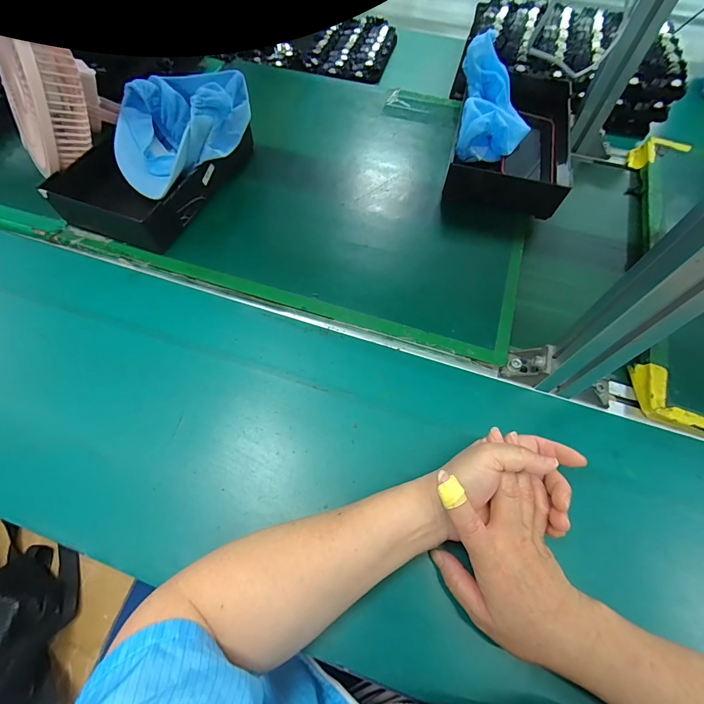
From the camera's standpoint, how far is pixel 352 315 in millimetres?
438

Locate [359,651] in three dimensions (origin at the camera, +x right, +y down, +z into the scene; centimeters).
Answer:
(0.6, 25.1, 30.4)

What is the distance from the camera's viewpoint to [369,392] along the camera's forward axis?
410 millimetres

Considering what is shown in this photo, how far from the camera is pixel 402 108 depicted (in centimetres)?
63.0

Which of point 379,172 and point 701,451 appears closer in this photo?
point 701,451

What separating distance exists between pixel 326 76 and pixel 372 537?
2.520 feet

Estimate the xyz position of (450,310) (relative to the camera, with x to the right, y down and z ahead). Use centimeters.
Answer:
(12.1, -5.1, 44.5)

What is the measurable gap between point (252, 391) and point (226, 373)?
0.042m

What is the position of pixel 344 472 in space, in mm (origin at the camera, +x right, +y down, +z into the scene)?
(-7, 124, 373)

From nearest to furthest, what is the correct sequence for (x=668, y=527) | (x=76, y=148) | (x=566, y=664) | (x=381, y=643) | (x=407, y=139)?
(x=566, y=664) → (x=381, y=643) → (x=668, y=527) → (x=76, y=148) → (x=407, y=139)

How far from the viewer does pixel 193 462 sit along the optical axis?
1.232 feet

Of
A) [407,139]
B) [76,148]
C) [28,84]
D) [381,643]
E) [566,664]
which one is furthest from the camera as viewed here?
[407,139]

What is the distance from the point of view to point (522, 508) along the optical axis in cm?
30.2

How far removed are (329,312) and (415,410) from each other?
0.506ft

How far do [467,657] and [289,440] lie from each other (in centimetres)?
24.3

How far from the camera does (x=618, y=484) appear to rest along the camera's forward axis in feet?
1.180

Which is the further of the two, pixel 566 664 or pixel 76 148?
pixel 76 148

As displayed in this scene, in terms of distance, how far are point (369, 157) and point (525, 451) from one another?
0.503 metres

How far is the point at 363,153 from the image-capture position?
0.589 m

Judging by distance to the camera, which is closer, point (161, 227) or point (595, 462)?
point (595, 462)

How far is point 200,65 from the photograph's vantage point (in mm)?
682

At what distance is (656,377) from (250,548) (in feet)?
1.466

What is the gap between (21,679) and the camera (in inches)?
14.52
